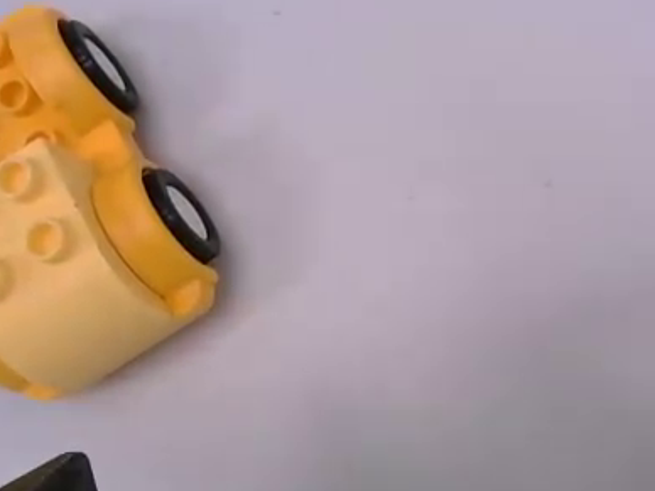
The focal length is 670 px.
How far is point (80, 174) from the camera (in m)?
0.152
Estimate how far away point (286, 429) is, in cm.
16.9
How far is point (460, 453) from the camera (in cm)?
16.4
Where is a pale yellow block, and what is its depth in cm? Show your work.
Location: (53, 272)
Edges: (0, 164), (127, 360)
Size in the image = √((127 − 0)² + (360 − 164)²) = 234 px
Physical size ≈ 5.2 cm
Depth = focal length × physical size ÷ size in the image = 670 × 5.2 ÷ 234 = 14.9 cm
